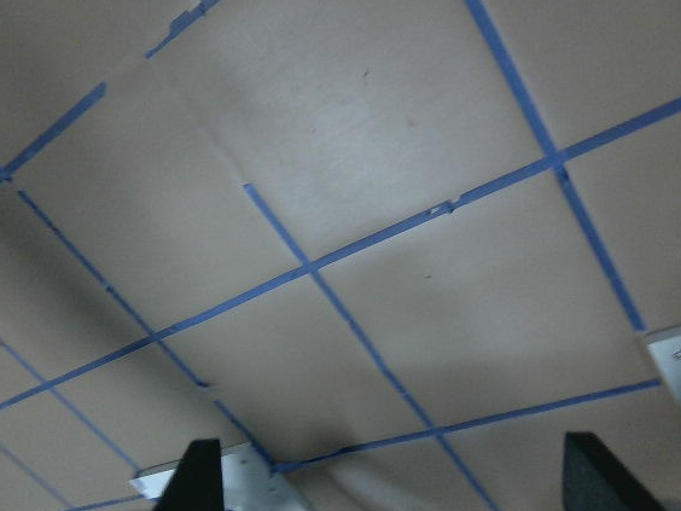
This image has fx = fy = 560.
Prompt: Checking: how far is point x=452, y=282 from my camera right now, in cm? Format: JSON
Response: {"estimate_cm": 52.2}

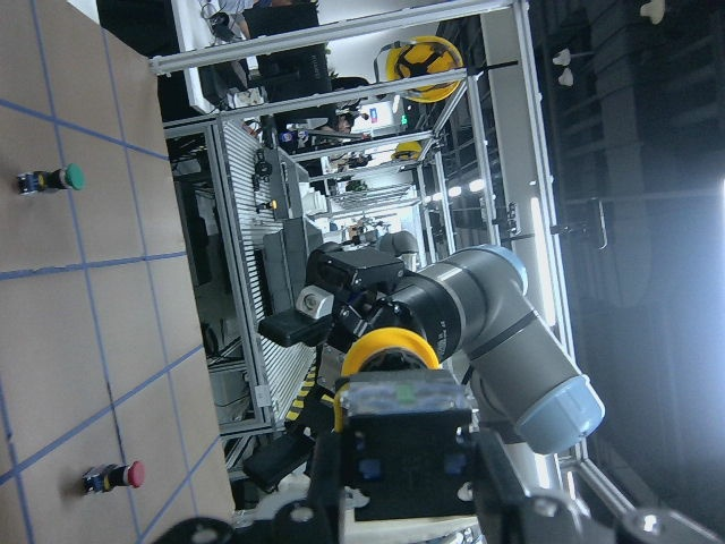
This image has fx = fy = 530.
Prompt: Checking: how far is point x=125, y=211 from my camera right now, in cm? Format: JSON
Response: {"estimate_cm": 105.7}

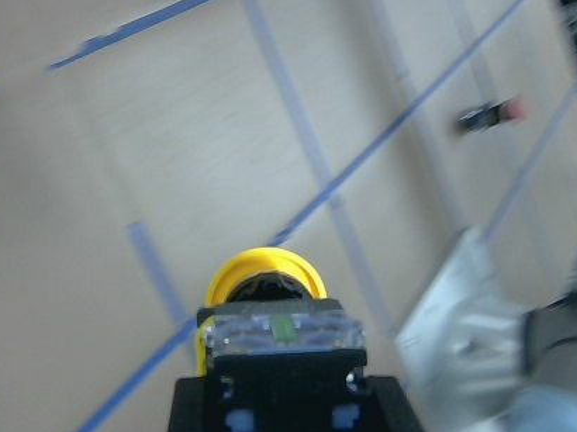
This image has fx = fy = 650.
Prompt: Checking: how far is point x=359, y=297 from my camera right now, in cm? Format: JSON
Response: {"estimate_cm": 74.2}

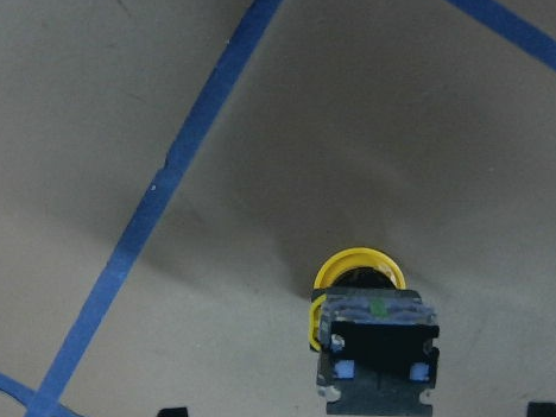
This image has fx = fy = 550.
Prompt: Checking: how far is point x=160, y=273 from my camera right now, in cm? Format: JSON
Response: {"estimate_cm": 23.8}

